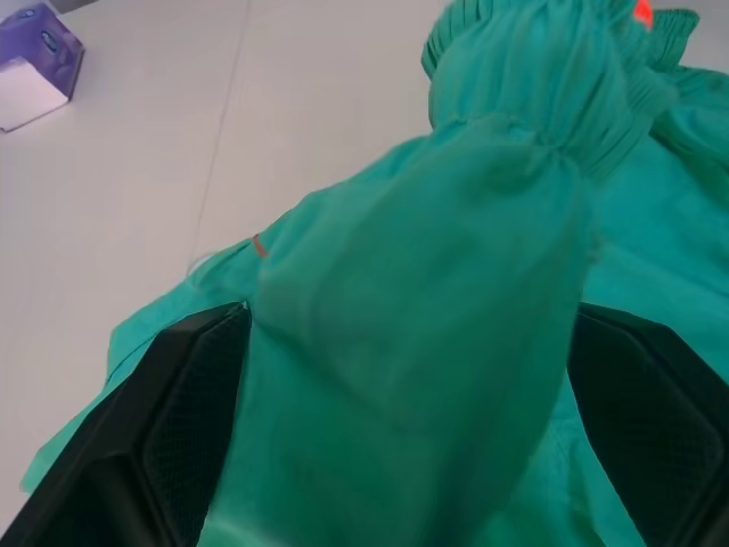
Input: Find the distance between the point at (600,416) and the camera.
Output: Around 0.084m.
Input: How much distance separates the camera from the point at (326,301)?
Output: That's 0.090m.
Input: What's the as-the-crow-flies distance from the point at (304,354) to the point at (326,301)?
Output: About 0.012m, straight-line.
